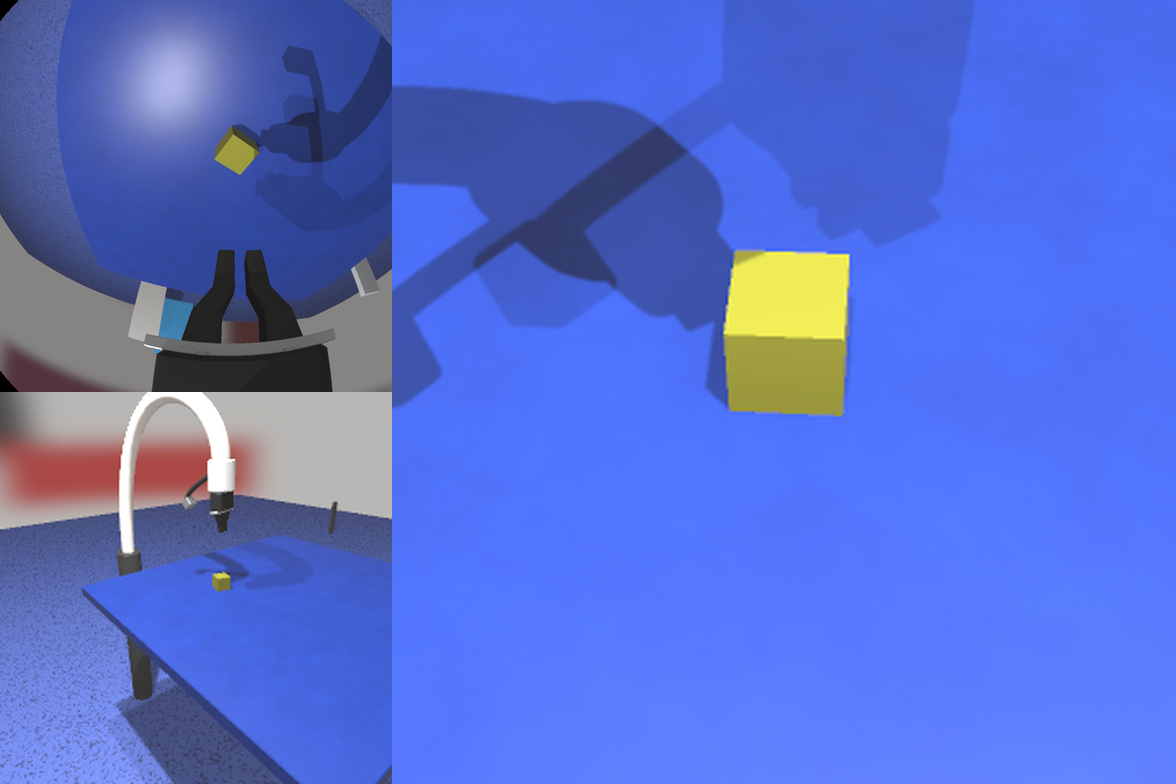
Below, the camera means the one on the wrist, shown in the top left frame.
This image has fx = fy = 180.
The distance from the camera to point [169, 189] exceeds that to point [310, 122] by 4.3 inches.
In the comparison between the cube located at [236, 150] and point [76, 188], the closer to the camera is the cube located at [236, 150].
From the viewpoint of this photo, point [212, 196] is 11.6 inches away.
